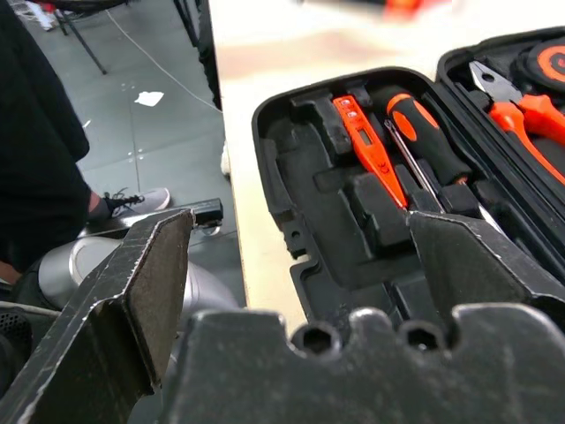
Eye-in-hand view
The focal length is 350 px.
How far into the scene is the orange-and-black screwdriver at <369, 149>, counting from the camera?

about 23.4 cm

Tell me how wide the orange-and-black screwdriver at <369, 149> is.

about 1.8 cm

